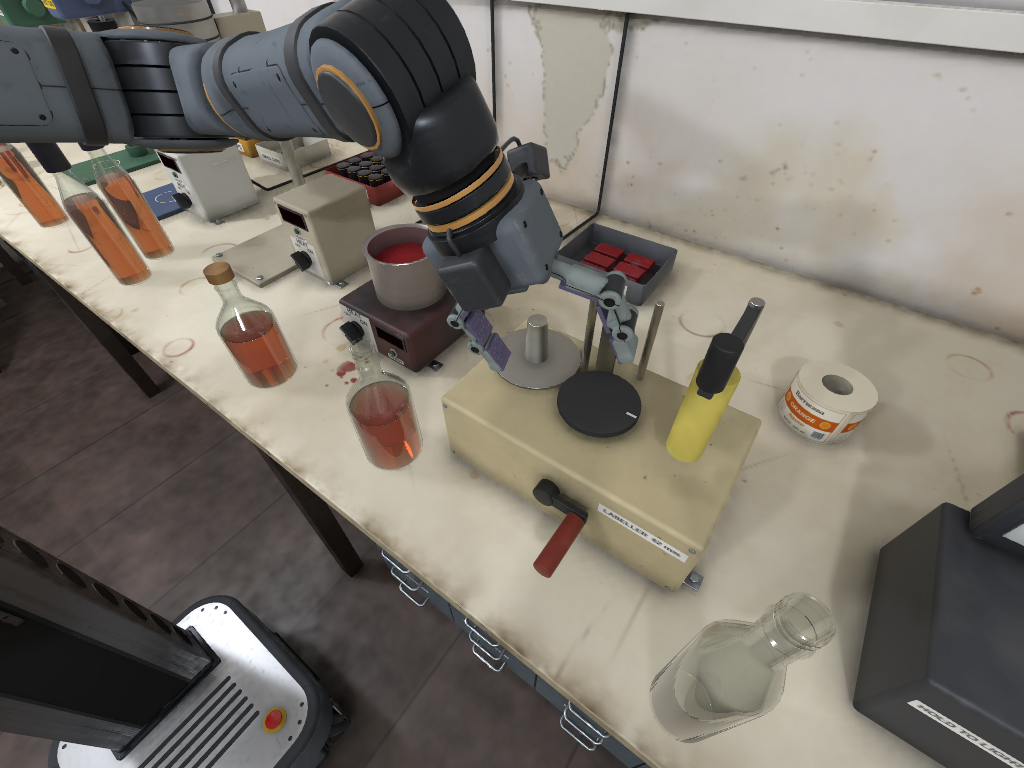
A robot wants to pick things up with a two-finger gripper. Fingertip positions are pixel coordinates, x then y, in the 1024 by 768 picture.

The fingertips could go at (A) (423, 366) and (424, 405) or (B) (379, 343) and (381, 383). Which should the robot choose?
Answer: B

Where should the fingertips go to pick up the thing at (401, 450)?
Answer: [[337, 379], [399, 359]]

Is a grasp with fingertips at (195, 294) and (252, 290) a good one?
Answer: Yes

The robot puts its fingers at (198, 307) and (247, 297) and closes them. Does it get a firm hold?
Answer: No

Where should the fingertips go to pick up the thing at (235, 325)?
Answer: [[211, 298], [246, 285]]

